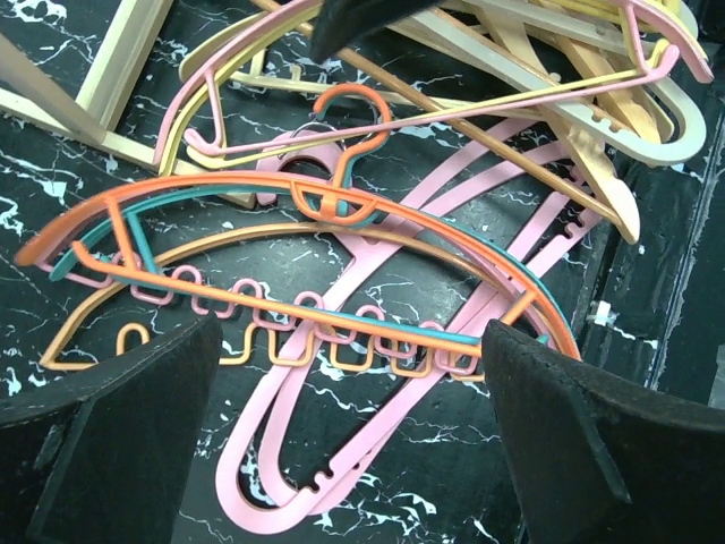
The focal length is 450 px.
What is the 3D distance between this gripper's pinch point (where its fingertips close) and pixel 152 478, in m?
0.071

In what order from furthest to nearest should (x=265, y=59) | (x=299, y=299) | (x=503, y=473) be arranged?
(x=265, y=59), (x=503, y=473), (x=299, y=299)

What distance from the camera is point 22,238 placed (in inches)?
13.95

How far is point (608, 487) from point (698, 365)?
1.328ft

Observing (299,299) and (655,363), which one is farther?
(655,363)

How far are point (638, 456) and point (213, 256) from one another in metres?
0.339

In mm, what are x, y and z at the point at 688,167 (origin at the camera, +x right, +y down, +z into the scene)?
(309, -100, 406)

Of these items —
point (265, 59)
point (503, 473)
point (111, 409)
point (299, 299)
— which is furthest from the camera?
point (265, 59)

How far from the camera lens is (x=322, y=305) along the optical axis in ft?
1.120

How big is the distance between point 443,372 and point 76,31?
1.388 feet

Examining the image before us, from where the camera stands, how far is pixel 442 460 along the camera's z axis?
1.175 feet

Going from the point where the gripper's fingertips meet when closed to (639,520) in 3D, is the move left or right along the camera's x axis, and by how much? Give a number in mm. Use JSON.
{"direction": "right", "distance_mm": 47}

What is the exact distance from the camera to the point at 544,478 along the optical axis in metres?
0.101

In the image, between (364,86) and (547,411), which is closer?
(547,411)

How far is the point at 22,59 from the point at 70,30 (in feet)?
0.515

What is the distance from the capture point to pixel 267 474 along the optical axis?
33.9 centimetres

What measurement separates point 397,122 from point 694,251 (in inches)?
11.70

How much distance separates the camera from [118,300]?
1.162 ft

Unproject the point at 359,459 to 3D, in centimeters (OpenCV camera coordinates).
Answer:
(0.4, 14.4, 34.6)

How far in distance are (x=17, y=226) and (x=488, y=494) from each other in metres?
0.439

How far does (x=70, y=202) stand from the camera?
0.360 meters

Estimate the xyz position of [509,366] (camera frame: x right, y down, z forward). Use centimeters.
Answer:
(4.3, 2.6, 12.4)

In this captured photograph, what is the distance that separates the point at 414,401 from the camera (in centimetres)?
35.0

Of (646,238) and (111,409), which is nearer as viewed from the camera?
(111,409)

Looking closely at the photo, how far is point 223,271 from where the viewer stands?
363 mm

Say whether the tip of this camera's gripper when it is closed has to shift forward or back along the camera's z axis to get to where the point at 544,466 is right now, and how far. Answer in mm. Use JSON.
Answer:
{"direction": "back", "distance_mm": 48}

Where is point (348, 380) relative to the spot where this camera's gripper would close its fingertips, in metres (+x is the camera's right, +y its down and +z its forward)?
(-0.003, 0.066, 0.211)
